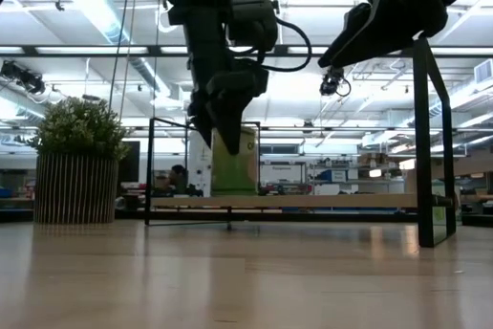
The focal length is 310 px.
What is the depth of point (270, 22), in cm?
44.4
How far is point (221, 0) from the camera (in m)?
0.443
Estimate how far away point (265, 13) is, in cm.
44.1
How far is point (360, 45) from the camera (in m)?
0.328
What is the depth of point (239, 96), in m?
0.391
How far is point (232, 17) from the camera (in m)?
0.445
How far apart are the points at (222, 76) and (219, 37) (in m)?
0.103
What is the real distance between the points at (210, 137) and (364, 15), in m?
0.273
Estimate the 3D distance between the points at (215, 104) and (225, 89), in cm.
3.3
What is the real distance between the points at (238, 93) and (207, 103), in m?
0.041
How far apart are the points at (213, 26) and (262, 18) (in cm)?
7.0
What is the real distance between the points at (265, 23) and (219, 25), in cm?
6.5
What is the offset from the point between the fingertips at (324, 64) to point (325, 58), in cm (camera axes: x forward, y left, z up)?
3.3, -1.0, 1.9
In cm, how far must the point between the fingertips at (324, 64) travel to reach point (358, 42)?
6.1
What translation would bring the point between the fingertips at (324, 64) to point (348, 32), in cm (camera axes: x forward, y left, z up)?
2.6, -3.8, 5.0
